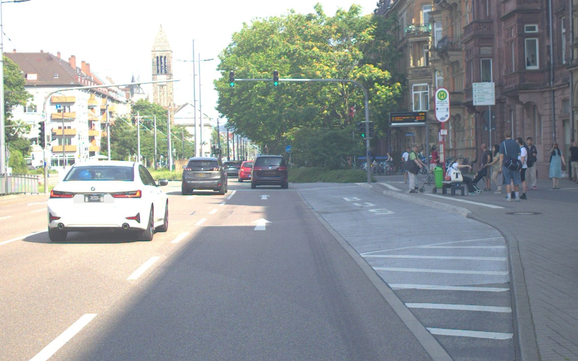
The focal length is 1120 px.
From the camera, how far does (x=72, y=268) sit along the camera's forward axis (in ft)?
49.3

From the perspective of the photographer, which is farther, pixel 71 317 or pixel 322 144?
pixel 322 144

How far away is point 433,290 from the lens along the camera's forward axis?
1245 cm

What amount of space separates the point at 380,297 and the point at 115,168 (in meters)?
8.33

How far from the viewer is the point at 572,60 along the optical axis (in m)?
49.9

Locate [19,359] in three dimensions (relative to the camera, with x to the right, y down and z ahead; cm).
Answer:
(-199, 131, 828)

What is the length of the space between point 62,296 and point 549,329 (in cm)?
554

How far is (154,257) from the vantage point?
16623 mm

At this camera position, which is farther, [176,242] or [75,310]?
[176,242]

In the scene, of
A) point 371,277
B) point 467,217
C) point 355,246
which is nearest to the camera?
point 371,277

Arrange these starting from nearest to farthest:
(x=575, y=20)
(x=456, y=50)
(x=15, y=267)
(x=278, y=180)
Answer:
(x=15, y=267), (x=575, y=20), (x=278, y=180), (x=456, y=50)

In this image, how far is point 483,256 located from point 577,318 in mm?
5988

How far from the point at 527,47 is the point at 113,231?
36.3 m

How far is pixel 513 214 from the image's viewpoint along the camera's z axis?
23.9m

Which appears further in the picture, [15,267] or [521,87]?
[521,87]

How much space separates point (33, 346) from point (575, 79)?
141 feet

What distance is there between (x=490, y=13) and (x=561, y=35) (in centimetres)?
1856

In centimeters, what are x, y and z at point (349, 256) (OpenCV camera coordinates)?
(90, 112, 1668)

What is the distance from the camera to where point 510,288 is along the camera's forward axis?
40.5ft

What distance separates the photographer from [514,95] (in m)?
61.0

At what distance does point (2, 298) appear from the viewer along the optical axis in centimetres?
1186

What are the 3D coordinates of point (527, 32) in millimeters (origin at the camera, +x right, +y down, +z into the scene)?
(11039, -6786, 51892)

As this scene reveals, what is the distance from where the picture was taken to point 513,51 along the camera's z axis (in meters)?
54.5
